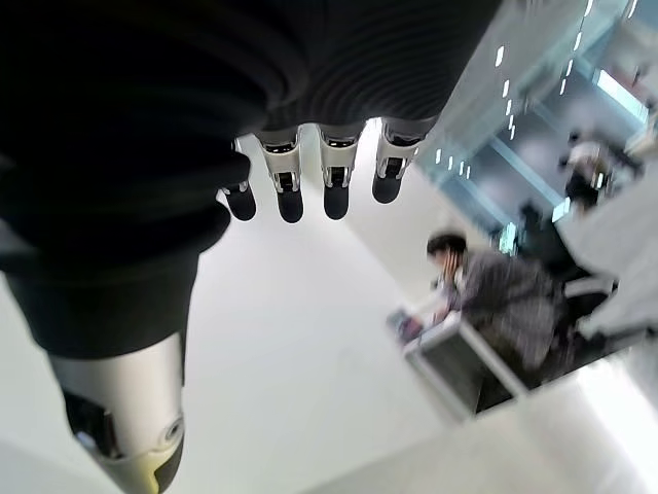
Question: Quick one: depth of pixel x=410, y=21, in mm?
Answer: 71 mm

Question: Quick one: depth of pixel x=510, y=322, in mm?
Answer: 1584 mm

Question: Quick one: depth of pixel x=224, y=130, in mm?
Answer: 80 mm

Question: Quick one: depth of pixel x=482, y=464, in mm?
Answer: 362 mm

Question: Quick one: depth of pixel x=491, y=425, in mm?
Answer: 425 mm

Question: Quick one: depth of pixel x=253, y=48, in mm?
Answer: 66 mm

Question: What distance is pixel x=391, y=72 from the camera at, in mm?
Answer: 88 mm

